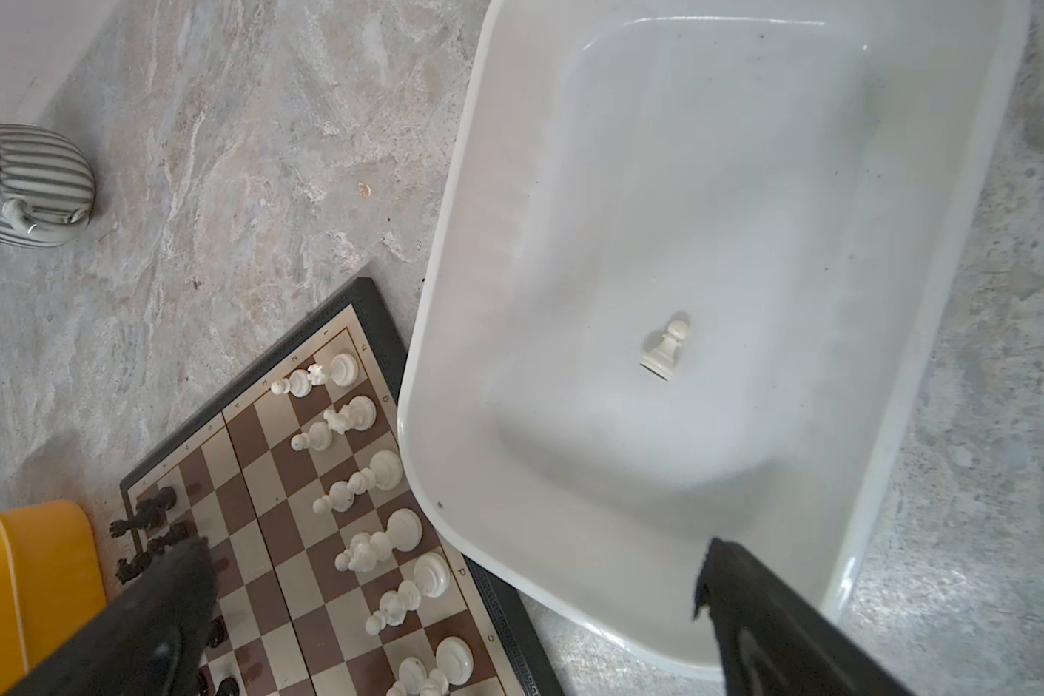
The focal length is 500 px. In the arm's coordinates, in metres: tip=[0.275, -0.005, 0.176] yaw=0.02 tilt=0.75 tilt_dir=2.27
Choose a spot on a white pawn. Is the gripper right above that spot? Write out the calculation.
White pawn: pixel (660, 358)
Going straight down, the gripper lands at: (621, 429)
Error right in the picture ~ 0.019 m
Error up in the picture ~ 0.032 m
Picture right, in the arm's axes = (cos(yaw), sin(yaw)) = (cos(0.02), sin(0.02)) = (1.000, 0.020)
Picture up, in the arm's axes = (-sin(yaw), cos(yaw)) = (-0.020, 1.000)
Move = error right * picture right + error up * picture up = 0.019 * (1.000, 0.020) + 0.032 * (-0.020, 1.000) = (0.018, 0.032) m
Target = tip + move = (0.275, -0.005) + (0.018, 0.032) = (0.293, 0.027) m
Distance to move = sqrt(0.018**2 + 0.032**2) = 0.037 m
Lined up (within 0.02 m)? 0.037 >= 0.02, so no
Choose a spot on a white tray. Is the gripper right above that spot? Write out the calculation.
White tray: pixel (749, 56)
Going straight down, the gripper lands at: (621, 429)
Error right in the picture ~ 0.060 m
Error up in the picture ~ 0.154 m
Picture right, in the arm's axes = (cos(yaw), sin(yaw)) = (cos(0.02), sin(0.02)) = (1.000, 0.020)
Picture up, in the arm's axes = (-sin(yaw), cos(yaw)) = (-0.020, 1.000)
Move = error right * picture right + error up * picture up = 0.060 * (1.000, 0.020) + 0.154 * (-0.020, 1.000) = (0.057, 0.155) m
Target = tip + move = (0.275, -0.005) + (0.057, 0.155) = (0.332, 0.150) m
Distance to move = sqrt(0.057**2 + 0.155**2) = 0.165 m
Lined up (within 0.02 m)? 0.165 >= 0.02, so no
